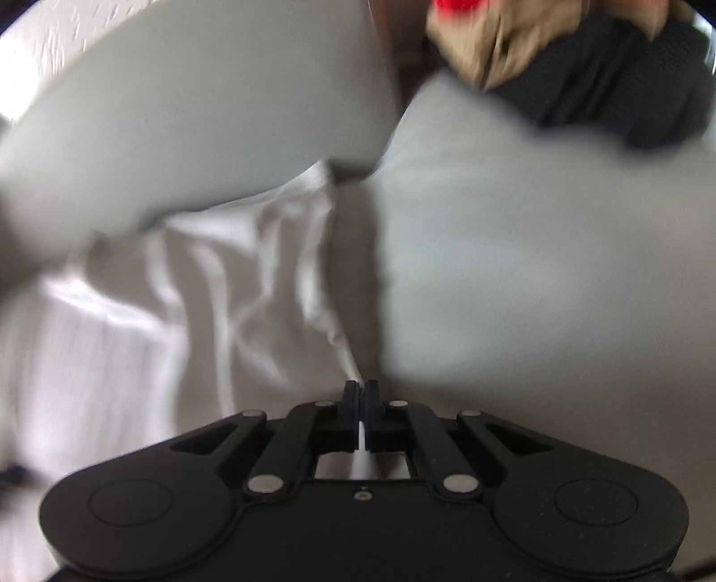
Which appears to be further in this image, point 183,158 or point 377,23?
point 183,158

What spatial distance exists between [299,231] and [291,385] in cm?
8.7

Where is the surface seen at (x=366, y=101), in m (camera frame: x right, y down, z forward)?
(0.000, -0.159, 0.220)

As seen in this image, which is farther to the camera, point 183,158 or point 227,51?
point 183,158

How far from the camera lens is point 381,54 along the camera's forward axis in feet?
0.665

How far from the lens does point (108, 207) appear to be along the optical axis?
25.5 centimetres

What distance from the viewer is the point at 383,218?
0.562 feet

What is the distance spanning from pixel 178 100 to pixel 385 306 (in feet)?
0.832

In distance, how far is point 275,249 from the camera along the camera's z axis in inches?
6.62

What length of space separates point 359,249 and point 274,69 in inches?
6.86

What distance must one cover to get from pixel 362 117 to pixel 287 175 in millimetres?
74

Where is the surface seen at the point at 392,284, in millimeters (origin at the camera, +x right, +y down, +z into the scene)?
(11, -12, 149)

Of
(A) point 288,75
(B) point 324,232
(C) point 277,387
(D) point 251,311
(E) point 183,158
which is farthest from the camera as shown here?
(E) point 183,158

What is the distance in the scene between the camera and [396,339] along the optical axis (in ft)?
0.448

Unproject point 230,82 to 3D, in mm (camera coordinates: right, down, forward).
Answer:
(-110, -183, 206)

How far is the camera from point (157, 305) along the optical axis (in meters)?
0.157

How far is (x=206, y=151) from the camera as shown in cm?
23.7

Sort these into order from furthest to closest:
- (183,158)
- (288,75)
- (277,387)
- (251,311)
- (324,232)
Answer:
1. (183,158)
2. (288,75)
3. (324,232)
4. (251,311)
5. (277,387)

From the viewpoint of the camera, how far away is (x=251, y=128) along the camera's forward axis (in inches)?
9.02

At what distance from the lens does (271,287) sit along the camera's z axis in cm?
15.4

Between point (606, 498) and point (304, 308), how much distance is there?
5.26 inches

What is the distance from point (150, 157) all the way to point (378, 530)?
0.327 meters

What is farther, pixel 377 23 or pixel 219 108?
pixel 219 108
